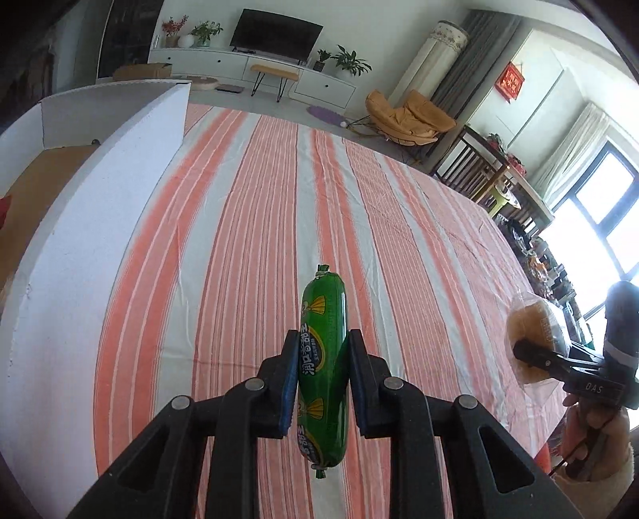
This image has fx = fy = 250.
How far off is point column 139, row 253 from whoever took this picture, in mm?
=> 175 mm
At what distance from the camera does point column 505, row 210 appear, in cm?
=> 190.1 cm
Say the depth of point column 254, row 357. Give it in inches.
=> 6.8 in
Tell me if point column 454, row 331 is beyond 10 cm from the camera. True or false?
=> true
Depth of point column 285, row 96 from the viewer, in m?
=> 2.075 m
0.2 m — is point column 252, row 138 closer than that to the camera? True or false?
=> false
